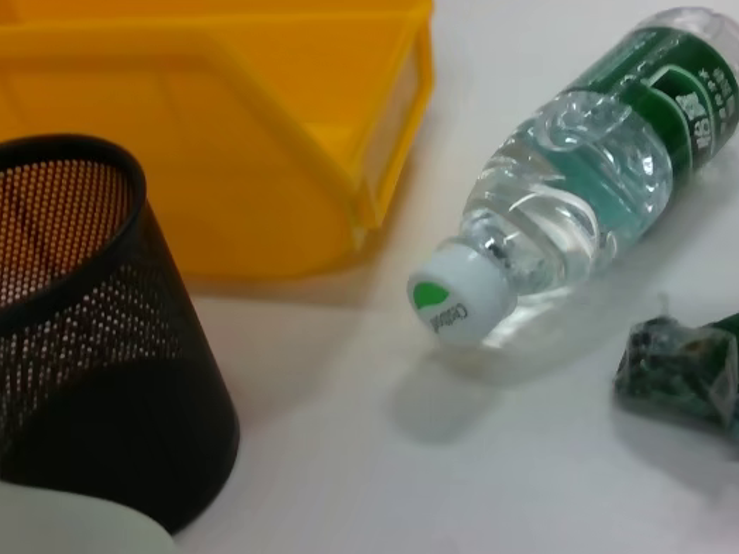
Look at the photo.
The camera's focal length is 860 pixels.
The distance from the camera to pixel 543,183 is 29.2 centimetres.
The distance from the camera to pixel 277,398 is 30.7 centimetres.
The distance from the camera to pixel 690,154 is 31.5 centimetres.
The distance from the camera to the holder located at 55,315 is 20.7 centimetres.
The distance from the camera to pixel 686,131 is 31.1 centimetres.
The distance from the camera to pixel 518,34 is 48.0 centimetres.
